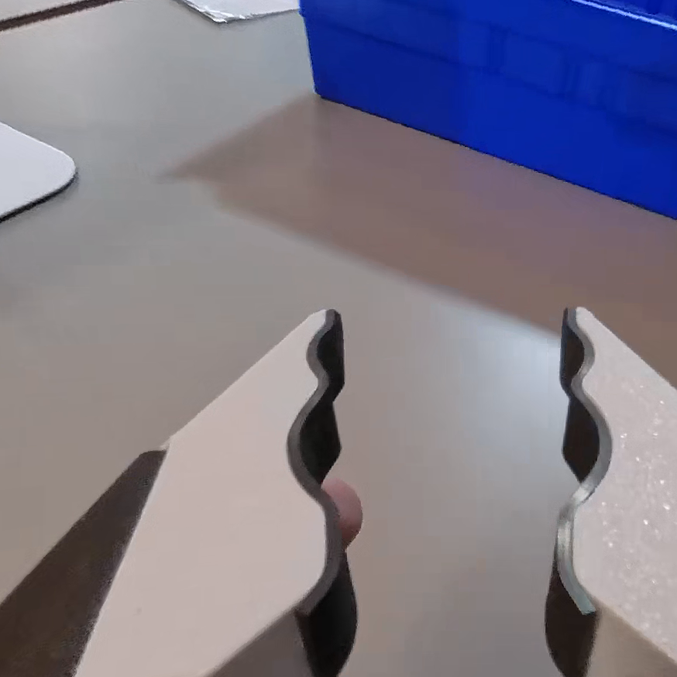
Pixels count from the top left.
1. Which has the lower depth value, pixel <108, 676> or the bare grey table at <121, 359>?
It's pixel <108, 676>.
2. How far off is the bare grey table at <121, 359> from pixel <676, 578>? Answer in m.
They're about 0.248 m apart.
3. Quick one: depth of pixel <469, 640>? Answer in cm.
It's roughly 18.5 cm from the lens.
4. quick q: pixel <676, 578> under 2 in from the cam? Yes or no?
no
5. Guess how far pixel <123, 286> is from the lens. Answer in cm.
Looks like 31.3 cm.
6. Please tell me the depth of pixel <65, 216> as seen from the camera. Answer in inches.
That's 13.9 in.
